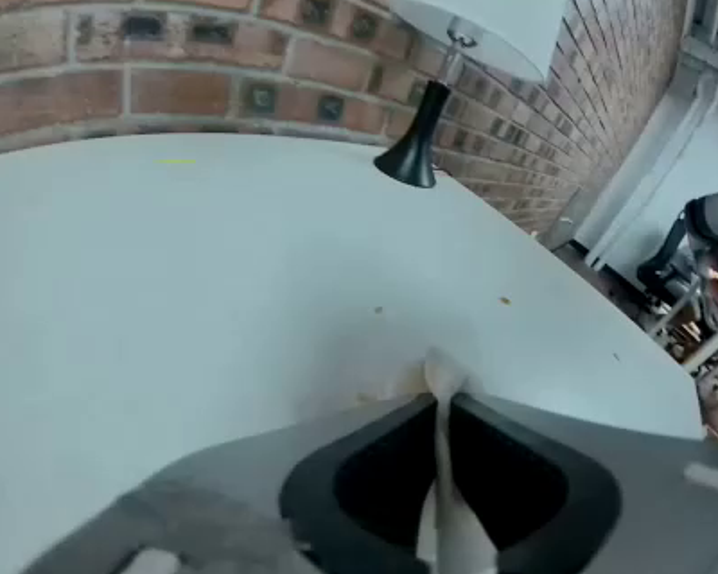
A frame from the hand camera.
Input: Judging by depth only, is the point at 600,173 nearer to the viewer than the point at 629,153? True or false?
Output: true
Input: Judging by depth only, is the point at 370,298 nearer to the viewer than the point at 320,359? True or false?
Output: false
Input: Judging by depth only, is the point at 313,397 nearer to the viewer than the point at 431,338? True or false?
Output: true
